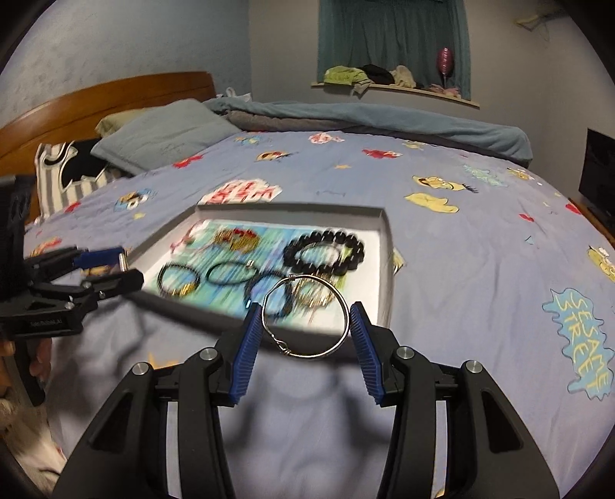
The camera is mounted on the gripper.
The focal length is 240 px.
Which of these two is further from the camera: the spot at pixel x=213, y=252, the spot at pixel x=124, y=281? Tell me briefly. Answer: The spot at pixel x=213, y=252 is the more distant one.
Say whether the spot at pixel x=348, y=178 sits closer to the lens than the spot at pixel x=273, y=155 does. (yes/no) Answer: yes
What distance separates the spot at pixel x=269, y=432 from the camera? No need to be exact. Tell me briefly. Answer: Looks like 5 in.
